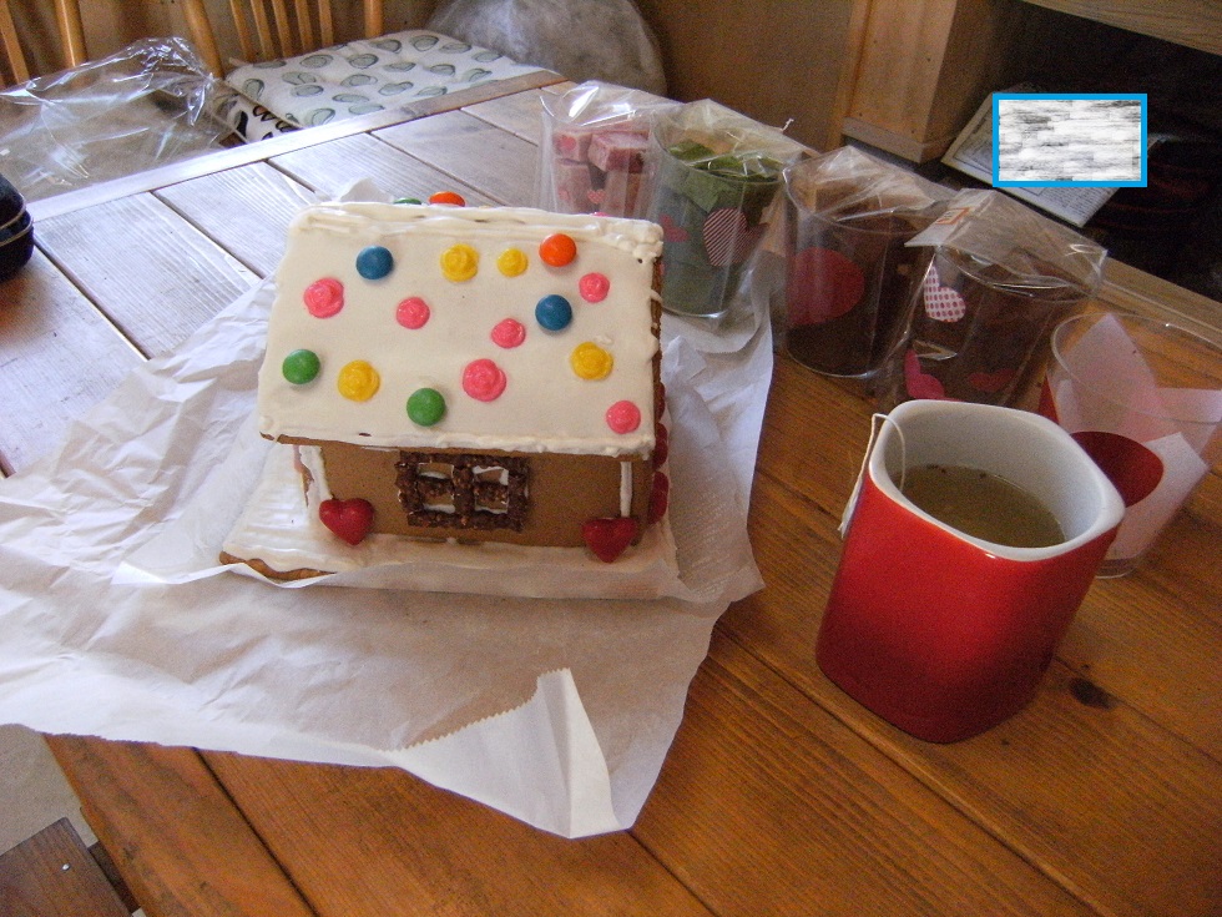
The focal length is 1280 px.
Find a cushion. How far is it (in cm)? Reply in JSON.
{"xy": [357, 79], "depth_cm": 132.5}
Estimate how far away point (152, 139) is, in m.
1.221
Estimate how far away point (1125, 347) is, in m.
0.583
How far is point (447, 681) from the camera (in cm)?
51.8
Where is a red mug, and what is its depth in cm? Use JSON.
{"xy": [954, 583], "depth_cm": 45.1}
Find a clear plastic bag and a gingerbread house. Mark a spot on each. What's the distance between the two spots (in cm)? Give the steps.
Clear plastic bag: pixel (990, 302), depth ≈ 57.6 cm
Gingerbread house: pixel (471, 372), depth ≈ 51.9 cm
Offset across the image ≈ 23.0 cm
Depth offset = 57.6 - 51.9 = 5.7 cm
Distance = sqrt(offset across the image^2 + depth offset^2) = sqrt(23.0^2 + 5.7^2) = 23.7 cm
